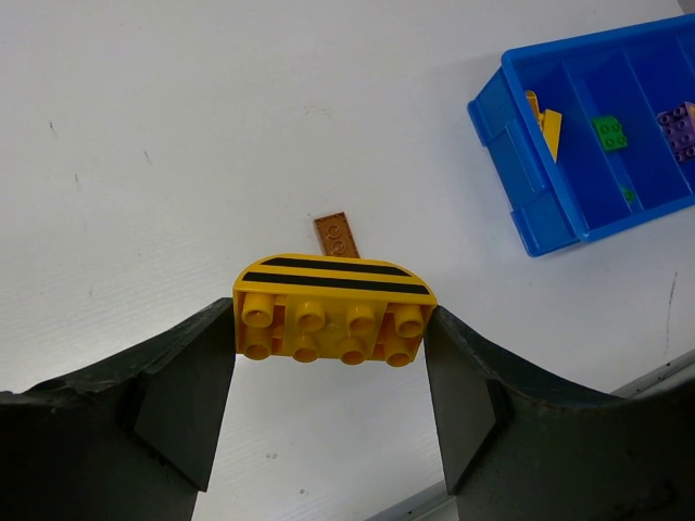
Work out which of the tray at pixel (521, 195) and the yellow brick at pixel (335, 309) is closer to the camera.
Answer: the yellow brick
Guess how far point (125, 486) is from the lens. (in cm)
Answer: 7.5 centimetres
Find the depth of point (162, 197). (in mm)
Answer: 393 millimetres
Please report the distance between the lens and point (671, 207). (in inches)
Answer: 16.0 inches
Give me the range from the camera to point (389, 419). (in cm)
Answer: 39.3 centimetres
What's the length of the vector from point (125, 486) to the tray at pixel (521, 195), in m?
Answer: 0.440 metres
